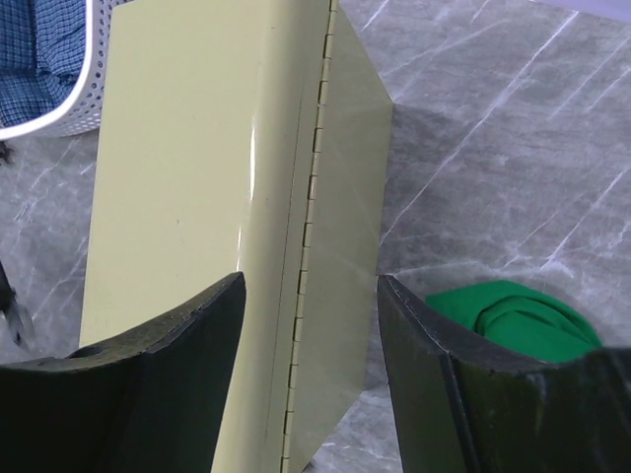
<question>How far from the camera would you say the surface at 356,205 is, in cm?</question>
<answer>about 28.3 centimetres</answer>
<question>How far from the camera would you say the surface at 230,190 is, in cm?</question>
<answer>about 19.4 centimetres</answer>
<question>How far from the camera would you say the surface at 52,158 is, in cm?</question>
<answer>about 53.3 centimetres</answer>
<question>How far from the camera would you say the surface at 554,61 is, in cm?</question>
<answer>about 31.9 centimetres</answer>
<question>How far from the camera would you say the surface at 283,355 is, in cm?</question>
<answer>about 20.0 centimetres</answer>
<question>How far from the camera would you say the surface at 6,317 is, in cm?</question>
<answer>about 55.7 centimetres</answer>
